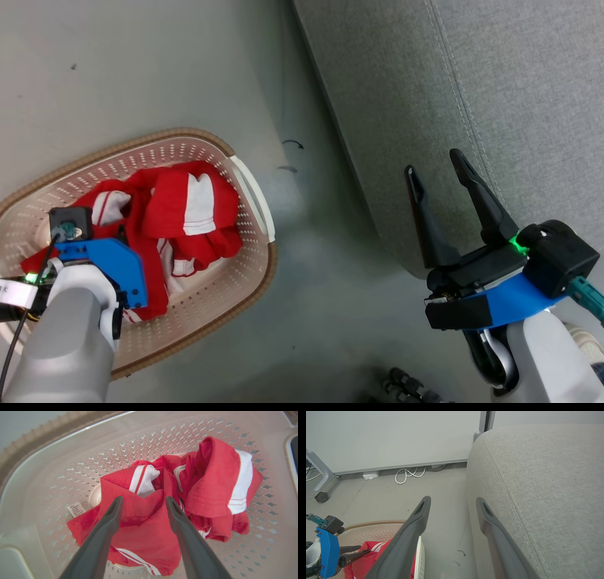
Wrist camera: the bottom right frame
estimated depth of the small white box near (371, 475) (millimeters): 752
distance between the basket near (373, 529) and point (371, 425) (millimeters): 501
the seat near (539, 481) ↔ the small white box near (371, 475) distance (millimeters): 906
